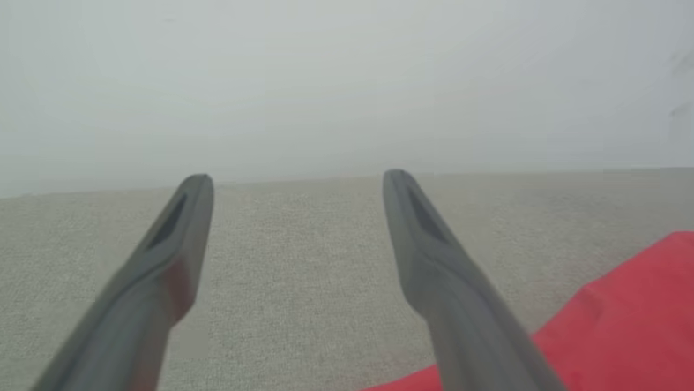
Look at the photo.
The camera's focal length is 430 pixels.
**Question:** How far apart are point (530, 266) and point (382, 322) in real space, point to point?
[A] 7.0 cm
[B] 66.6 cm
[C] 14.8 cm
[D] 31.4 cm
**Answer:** [C]

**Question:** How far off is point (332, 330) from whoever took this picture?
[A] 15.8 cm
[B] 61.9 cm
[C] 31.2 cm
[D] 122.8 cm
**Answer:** [C]

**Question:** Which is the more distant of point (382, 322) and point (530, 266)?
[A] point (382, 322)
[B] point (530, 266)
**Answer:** [B]

